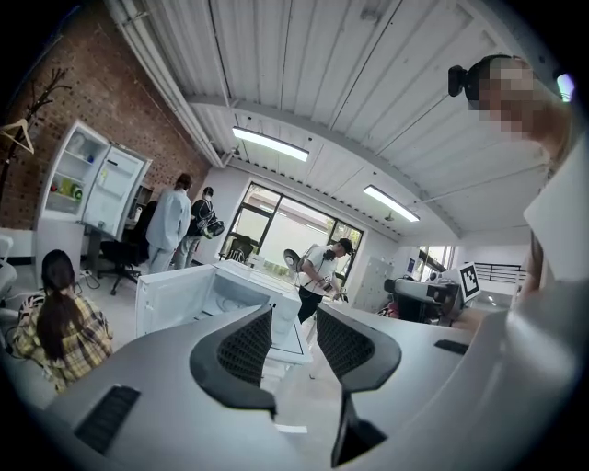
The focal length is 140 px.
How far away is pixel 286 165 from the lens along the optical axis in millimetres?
2893

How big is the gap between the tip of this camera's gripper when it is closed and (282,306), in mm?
547

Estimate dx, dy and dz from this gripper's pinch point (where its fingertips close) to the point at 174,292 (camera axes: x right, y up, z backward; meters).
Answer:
(-0.390, -0.124, -0.234)

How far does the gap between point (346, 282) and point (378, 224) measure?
1987 millimetres

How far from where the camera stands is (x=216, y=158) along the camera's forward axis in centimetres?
273.2

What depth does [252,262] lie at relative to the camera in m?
3.42

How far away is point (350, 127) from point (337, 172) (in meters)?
1.07

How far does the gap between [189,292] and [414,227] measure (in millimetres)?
4410

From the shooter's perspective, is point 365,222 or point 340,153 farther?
point 365,222

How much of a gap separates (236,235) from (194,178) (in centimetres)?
182.5

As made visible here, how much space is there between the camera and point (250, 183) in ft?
12.10

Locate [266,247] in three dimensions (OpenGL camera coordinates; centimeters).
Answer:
(-75.6, -28.8, -370.6)

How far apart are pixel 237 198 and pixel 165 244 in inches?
98.79

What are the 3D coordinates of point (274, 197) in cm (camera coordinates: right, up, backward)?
(-55.4, 113.0, -380.8)

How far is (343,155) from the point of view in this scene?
199.8 cm

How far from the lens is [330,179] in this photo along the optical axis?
281.4 centimetres

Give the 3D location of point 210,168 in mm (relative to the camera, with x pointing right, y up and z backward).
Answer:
(-2318, 1896, -3270)

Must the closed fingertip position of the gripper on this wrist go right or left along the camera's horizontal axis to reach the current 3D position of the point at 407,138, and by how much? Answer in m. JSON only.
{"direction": "right", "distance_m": 1.338}

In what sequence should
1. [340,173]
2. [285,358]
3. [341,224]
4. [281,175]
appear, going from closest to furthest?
[285,358]
[340,173]
[281,175]
[341,224]

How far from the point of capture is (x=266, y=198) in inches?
149.03

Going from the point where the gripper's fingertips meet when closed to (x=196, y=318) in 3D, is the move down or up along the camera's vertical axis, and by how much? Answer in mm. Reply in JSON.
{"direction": "down", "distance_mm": 327}

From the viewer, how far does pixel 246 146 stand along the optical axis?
2.67 meters

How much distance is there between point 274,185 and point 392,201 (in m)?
2.76

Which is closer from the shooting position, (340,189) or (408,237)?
(340,189)

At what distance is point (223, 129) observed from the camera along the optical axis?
2.22 meters

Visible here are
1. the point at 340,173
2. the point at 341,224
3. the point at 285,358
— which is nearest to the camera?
the point at 285,358
